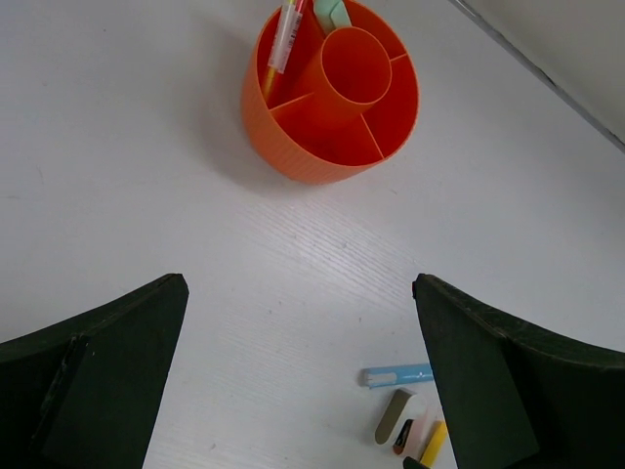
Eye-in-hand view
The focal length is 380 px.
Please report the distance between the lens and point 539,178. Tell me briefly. The depth of point 539,178 is 52.3 cm.
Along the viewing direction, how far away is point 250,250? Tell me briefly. The camera is separated from point 250,250 by 36.9 cm.
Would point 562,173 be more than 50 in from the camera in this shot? No.
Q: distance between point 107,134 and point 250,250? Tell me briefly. The straight-line distance between point 107,134 and point 250,250 is 16.1 cm.
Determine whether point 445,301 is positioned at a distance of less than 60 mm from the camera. No.
